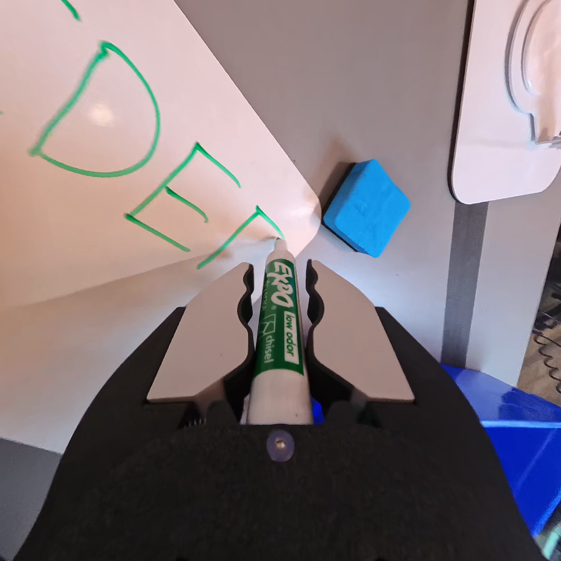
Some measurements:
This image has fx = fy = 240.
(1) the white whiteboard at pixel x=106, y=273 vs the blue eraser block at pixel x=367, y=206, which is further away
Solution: The blue eraser block is the more distant one.
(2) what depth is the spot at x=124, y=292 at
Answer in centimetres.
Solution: I'd say 13.6 centimetres.
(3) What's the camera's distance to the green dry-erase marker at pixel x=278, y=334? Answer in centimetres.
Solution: It's 7.9 centimetres away.
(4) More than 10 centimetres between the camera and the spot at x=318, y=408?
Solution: yep
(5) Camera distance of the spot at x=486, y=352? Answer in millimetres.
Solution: 316 millimetres from the camera.
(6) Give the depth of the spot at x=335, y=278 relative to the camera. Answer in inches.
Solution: It's 4.4 inches away.
